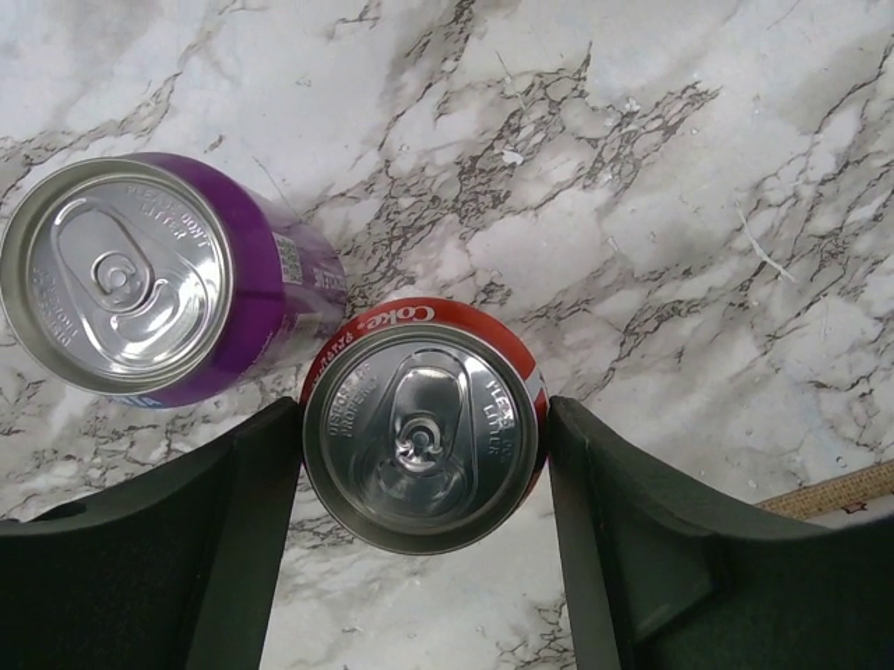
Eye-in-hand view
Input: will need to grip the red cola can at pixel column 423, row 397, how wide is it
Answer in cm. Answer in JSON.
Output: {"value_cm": 5.6}
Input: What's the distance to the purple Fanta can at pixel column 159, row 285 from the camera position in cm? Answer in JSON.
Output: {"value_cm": 12.3}
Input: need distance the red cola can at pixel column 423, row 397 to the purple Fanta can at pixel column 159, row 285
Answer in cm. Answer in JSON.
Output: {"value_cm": 6.5}
